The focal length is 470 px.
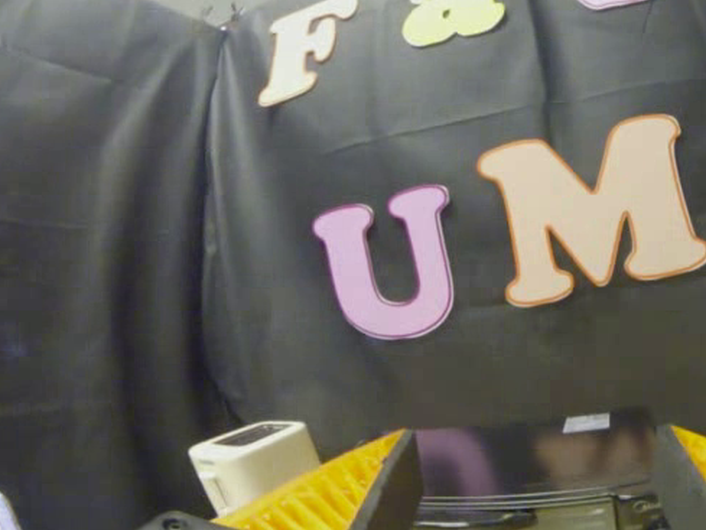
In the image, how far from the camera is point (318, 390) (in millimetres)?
989

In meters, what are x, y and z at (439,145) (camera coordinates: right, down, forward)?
(0.151, -0.254, 0.841)

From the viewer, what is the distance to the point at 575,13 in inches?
27.94

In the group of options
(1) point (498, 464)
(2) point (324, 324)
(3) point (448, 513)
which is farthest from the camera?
(2) point (324, 324)

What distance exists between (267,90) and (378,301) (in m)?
0.659

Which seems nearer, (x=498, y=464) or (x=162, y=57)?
(x=498, y=464)

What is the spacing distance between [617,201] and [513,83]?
1.050 ft

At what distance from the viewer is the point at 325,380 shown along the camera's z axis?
38.51 inches

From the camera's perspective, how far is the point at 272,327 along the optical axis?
104.3 centimetres

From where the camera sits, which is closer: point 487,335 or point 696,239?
point 696,239

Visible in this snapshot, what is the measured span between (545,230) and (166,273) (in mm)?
848

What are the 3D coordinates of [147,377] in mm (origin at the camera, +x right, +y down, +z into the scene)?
(-493, 280, 980)

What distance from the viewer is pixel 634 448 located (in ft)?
1.085

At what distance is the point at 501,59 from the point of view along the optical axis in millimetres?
785

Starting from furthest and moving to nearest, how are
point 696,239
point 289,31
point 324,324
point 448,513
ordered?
point 289,31
point 324,324
point 696,239
point 448,513

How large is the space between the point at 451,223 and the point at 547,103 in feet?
0.991

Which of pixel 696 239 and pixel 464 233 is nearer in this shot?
pixel 696 239

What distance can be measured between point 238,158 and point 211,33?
1.707 ft

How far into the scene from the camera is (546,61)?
73.9 centimetres

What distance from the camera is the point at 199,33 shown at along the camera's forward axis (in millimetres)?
1200

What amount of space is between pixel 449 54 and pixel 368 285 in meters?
0.544

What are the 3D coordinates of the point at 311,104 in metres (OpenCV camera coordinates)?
(-0.118, -0.402, 1.021)

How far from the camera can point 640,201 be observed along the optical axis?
65.1 centimetres
